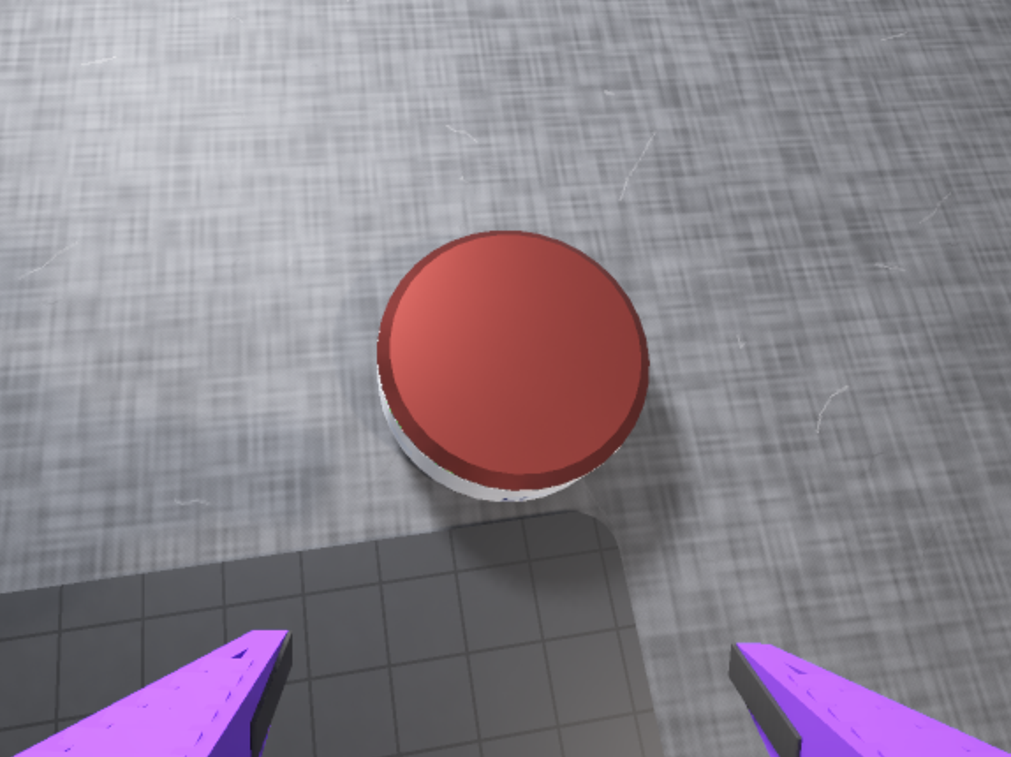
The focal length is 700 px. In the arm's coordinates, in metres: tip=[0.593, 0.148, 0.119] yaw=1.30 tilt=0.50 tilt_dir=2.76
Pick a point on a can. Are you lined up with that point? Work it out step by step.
Can: pixel (509, 365)
Where the gripper would land: (445, 621)
Error right in the picture ≈ 0.015 m
Error up in the picture ≈ 0.073 m
Picture right, in the arm's axes = (cos(yaw), sin(yaw)) = (cos(1.30), sin(1.30)) = (0.267, 0.964)
Picture up, in the arm's axes = (-sin(yaw), cos(yaw)) = (-0.964, 0.267)
Move = error right × picture right + error up × picture up = 0.015 × (0.267, 0.964) + 0.073 × (-0.964, 0.267) = (-0.066, 0.034) m
New position = tip + move = (0.593, 0.148) + (-0.066, 0.034) = (0.527, 0.182) m
Length of the move = √((-0.066)² + 0.034²) = 0.074 m
Lined up (within 0.02 m)? 0.074 ≥ 0.02, so no
